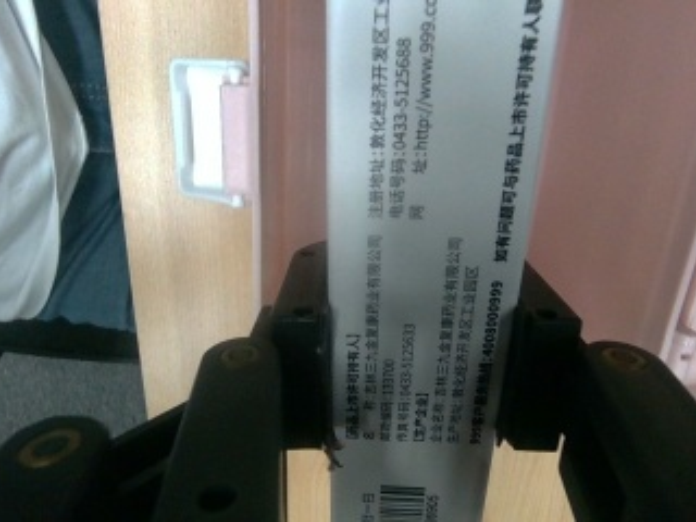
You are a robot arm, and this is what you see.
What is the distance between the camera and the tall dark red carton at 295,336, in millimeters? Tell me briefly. I don't see any tall dark red carton in this image.
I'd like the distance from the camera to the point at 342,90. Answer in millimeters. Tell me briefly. Approximately 62 mm.
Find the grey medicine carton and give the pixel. 429,140
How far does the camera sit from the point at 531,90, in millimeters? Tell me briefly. I'd say 61 mm.
